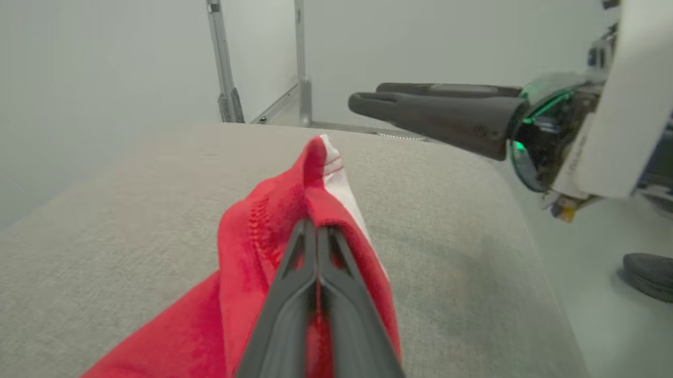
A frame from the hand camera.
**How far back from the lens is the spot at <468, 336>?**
That's 21.8 cm.

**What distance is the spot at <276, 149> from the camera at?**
Roughly 50.3 cm from the viewpoint.

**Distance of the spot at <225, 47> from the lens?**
I'd say 102.3 cm.

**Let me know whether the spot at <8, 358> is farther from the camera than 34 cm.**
no

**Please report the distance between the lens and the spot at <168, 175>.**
40.9 cm or so.

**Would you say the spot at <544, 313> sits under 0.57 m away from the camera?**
yes

